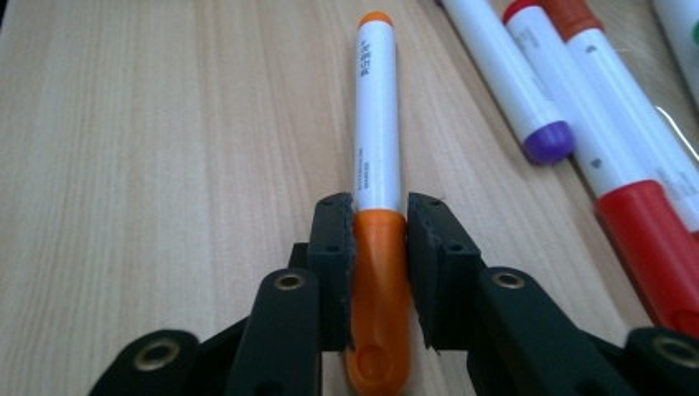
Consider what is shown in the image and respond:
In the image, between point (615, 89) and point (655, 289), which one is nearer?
point (655, 289)

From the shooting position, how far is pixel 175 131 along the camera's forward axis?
0.133 m

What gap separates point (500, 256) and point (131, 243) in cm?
11.7

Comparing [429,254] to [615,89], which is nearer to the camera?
[429,254]

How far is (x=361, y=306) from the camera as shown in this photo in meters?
0.084

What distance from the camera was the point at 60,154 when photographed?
12.9cm

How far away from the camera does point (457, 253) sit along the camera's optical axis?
6.9 centimetres

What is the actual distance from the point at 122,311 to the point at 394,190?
0.285 ft

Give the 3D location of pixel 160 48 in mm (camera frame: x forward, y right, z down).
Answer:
(152, -80, -64)

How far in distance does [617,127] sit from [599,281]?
0.168ft

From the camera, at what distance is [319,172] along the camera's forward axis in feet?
0.411

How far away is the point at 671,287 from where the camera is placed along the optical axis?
96mm

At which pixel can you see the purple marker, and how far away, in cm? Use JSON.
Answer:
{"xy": [513, 84], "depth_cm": 12.6}

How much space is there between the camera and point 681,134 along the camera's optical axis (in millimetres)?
132

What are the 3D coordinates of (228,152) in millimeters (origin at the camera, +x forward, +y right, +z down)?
(129, -43, -16)

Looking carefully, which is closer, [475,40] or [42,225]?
[42,225]

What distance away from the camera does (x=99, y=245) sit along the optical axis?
0.114 m

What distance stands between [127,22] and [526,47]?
0.170 metres
